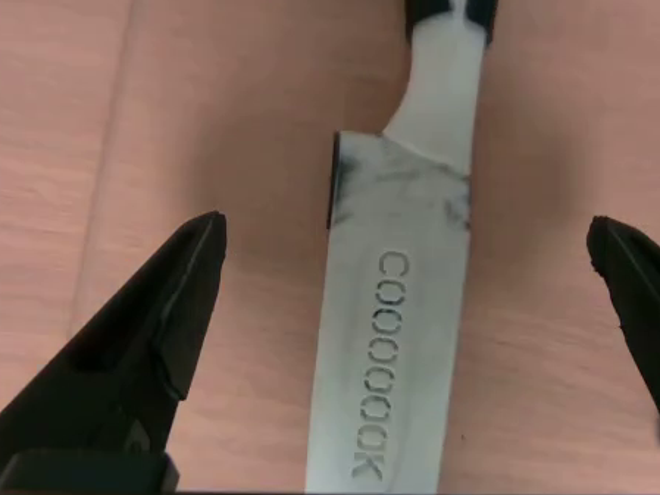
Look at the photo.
true distance the spot at [368, 44] to the spot at [68, 301] (centimeters):
12.4
the spot at [390, 461] distance to camera (centimeters):
13.7
depth to the spot at [600, 159] (centimeters):
15.0
viewer distance to the spot at [332, 71] (centimeters):
15.5
the spot at [621, 363] camera depth (centimeters):
14.8
